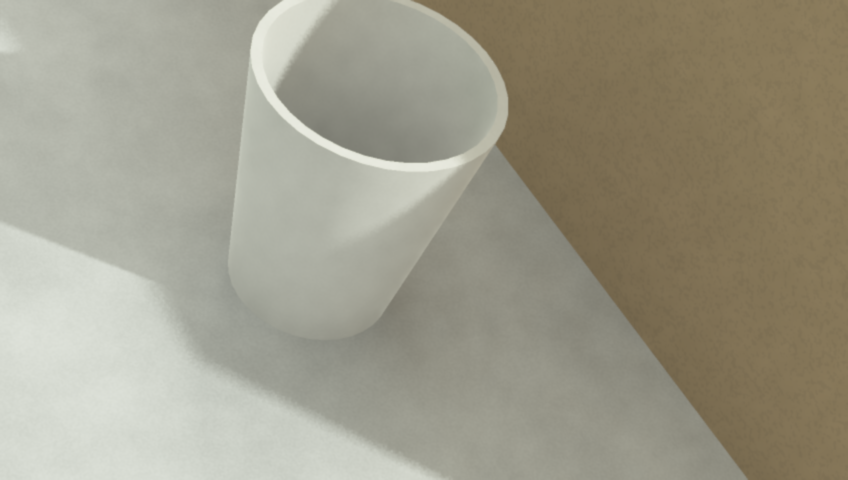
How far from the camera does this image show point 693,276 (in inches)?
19.80

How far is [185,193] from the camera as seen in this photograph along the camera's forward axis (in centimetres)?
51.6

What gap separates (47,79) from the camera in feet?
1.745

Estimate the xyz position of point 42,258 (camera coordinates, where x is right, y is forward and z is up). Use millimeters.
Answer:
(-109, 482, -5)

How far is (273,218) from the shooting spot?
0.456 metres

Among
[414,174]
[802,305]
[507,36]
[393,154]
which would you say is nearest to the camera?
[414,174]

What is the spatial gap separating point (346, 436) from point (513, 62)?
15.0 cm

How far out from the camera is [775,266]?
47.4 centimetres

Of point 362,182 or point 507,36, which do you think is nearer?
point 362,182

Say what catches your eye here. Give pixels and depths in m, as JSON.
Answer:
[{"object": "cup", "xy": [333, 201], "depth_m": 0.439}]

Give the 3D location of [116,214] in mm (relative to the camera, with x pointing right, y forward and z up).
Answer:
(-92, 502, 8)

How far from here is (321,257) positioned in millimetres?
458

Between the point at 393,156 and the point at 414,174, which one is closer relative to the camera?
the point at 414,174

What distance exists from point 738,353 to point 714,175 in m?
0.053

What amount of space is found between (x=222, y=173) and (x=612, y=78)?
124mm

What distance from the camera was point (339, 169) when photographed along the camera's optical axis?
16.88 inches

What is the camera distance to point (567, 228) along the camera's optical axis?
1.801ft

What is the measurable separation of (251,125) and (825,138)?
15.3 cm
